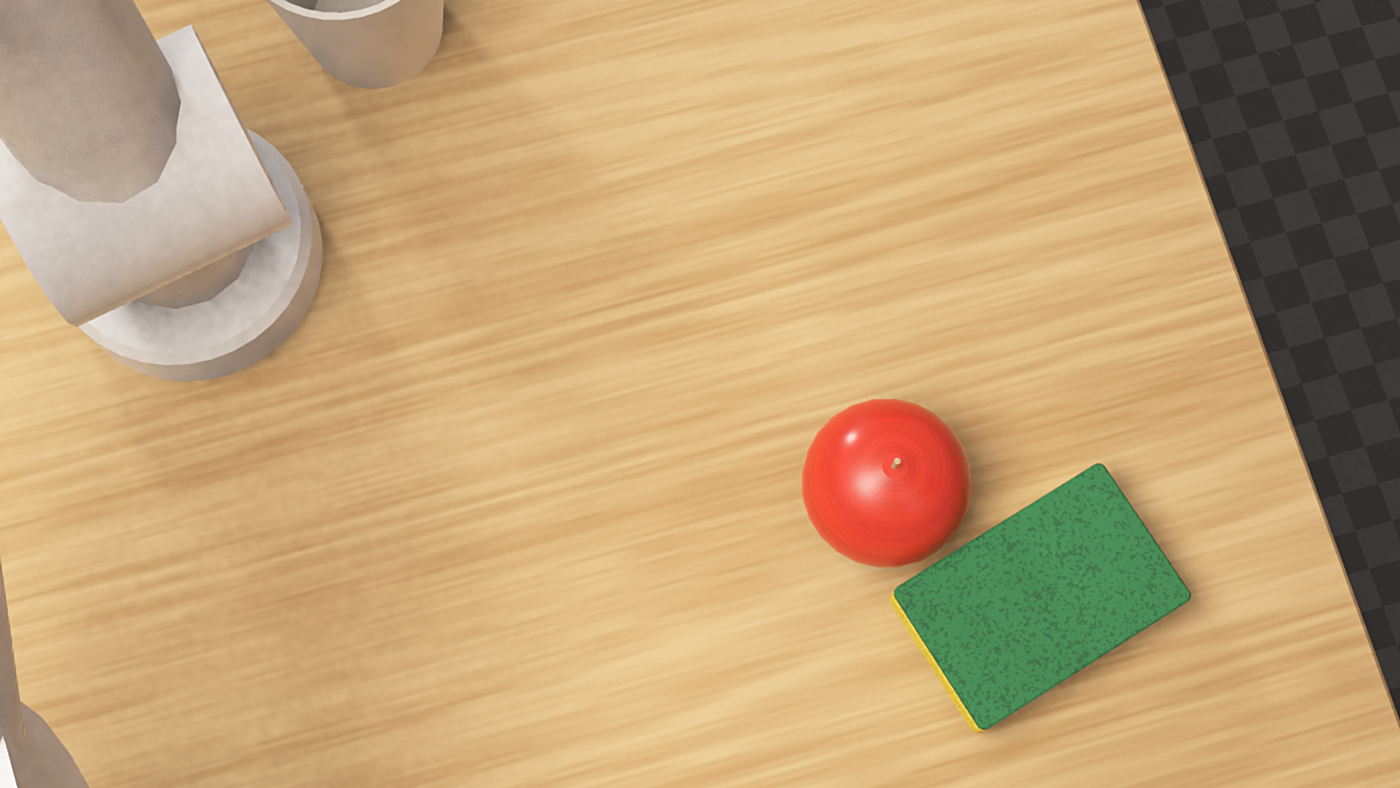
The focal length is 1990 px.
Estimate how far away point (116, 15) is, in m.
0.68
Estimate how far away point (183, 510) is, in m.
0.85
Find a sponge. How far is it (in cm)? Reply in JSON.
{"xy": [1038, 597], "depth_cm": 81.9}
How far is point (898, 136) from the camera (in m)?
0.89
